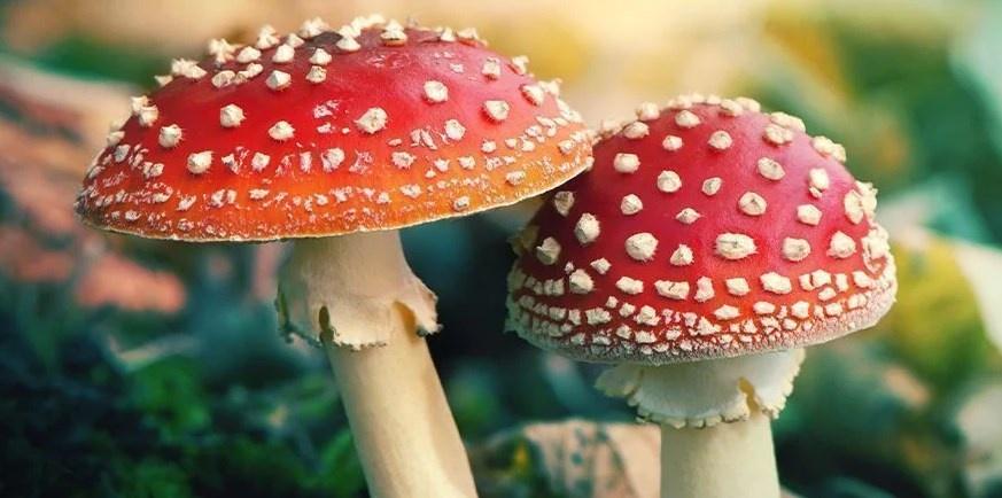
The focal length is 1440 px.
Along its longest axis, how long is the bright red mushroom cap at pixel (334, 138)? Approx. 4.1 inches
